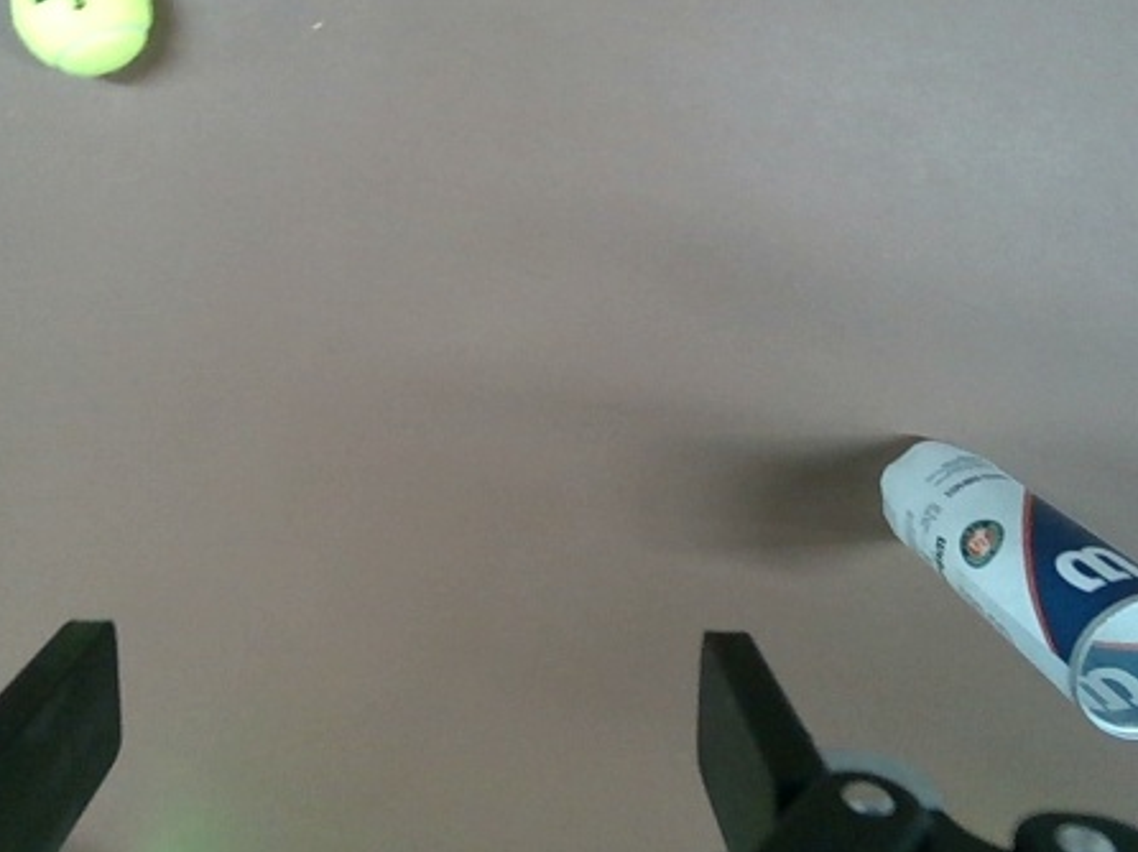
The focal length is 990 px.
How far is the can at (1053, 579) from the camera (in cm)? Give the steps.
Physical size ≈ 6.8 cm
Edge pixels: (1014, 641), (1086, 530)
Size in pixels = √((1086 − 1014)² + (641 − 530)²) = 132 px
Depth = focal length × physical size / size in pixels = 990 × 6.8 / 132 = 51.0 cm
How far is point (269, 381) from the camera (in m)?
0.61
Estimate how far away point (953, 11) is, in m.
0.59
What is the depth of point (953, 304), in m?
0.63
